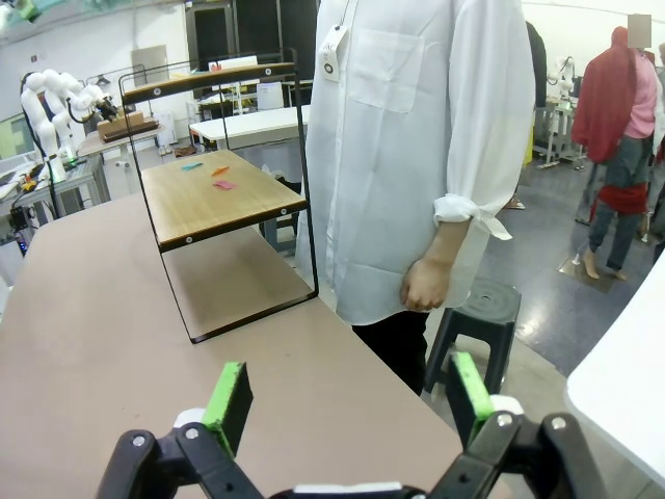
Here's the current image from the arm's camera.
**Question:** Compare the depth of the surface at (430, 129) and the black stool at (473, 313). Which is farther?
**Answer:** The black stool at (473, 313) lies farther out.

